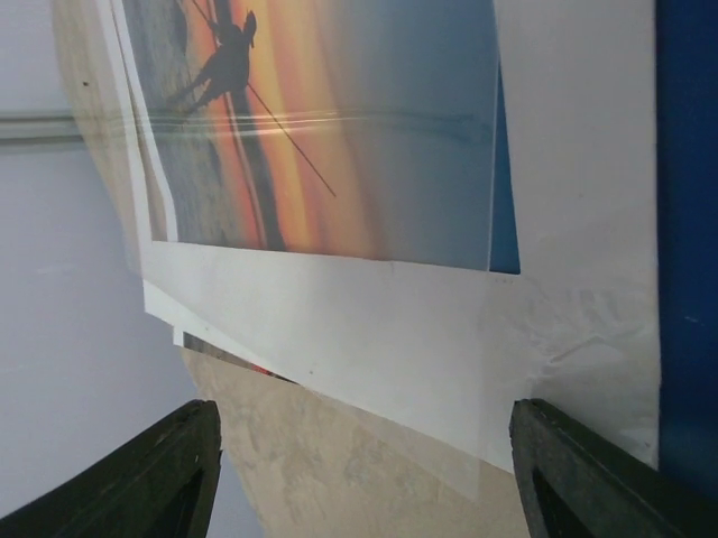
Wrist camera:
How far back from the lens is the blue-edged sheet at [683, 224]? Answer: I'd say 6.3 cm.
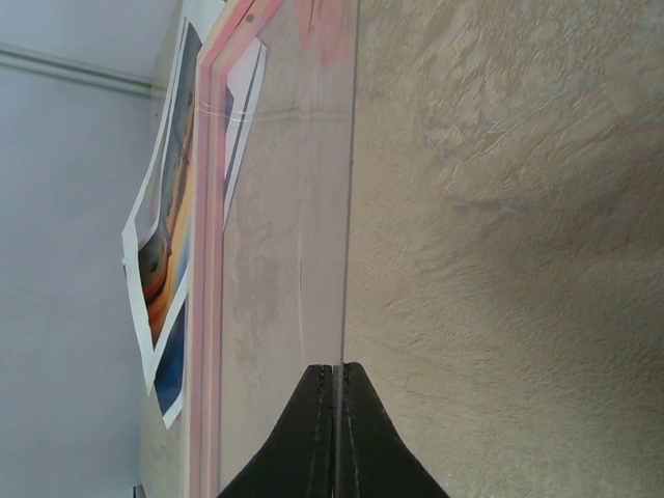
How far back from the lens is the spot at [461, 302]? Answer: I'd say 12.1 cm.
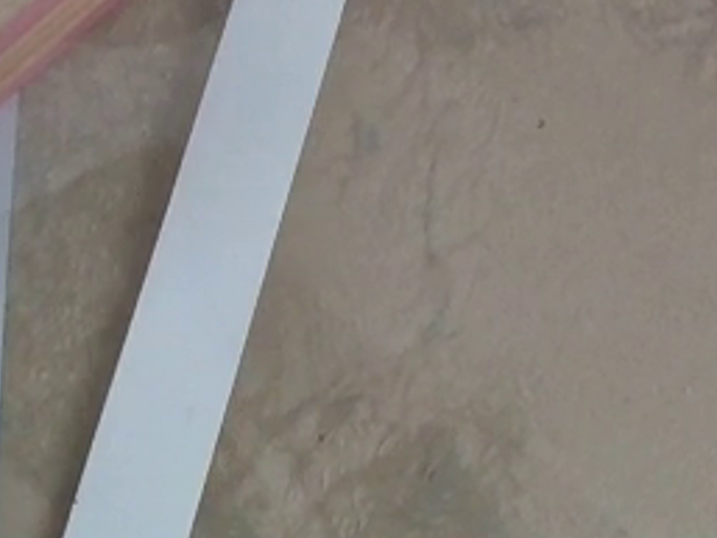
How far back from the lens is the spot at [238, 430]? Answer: I'd say 25.1 cm.
